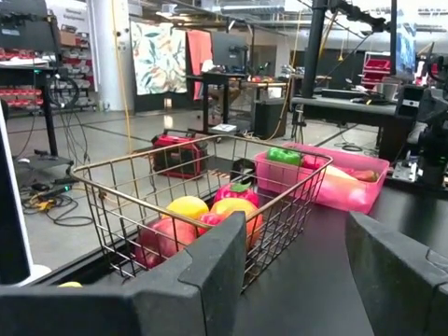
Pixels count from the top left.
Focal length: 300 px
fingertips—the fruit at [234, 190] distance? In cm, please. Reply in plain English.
About 36.1 centimeters.
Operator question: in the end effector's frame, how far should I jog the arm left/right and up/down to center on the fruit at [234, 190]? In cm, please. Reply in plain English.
Move the gripper 6.5 centimeters to the left and 13.2 centimeters down.
